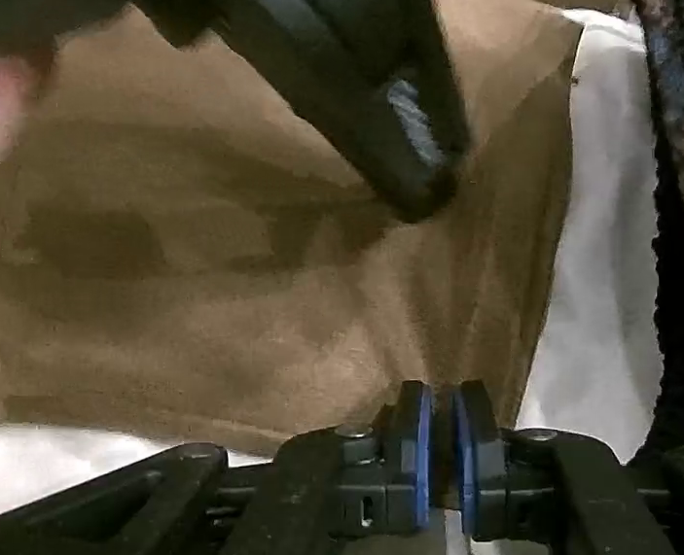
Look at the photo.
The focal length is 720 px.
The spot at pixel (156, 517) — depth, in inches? Close to 2.9in.
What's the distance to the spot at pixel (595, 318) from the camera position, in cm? 17.4cm.
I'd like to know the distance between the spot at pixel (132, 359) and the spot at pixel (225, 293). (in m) Straight line: 0.028m.
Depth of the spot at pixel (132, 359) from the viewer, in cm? The depth is 16.1cm.
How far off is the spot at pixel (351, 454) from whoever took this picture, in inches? It's 3.9in away.
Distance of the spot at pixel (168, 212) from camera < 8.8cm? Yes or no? no
